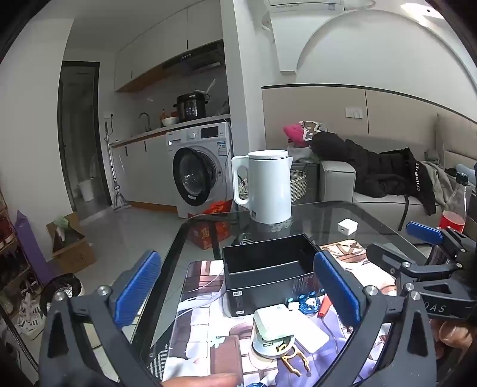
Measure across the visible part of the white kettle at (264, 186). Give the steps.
True span ≈ 18.4 cm
Edges: (233, 186), (290, 186)
Span in pixels = 290 - 233 = 57 px
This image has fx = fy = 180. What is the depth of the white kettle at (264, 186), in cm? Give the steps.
Depth = focal length × true span / span in pixels = 180 × 18.4 / 57 = 58.1 cm
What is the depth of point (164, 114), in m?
1.95
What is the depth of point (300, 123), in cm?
143.9
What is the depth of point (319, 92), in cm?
137.3
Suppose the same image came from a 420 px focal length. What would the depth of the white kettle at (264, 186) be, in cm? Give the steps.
Depth = focal length × true span / span in pixels = 420 × 18.4 / 57 = 135.6 cm
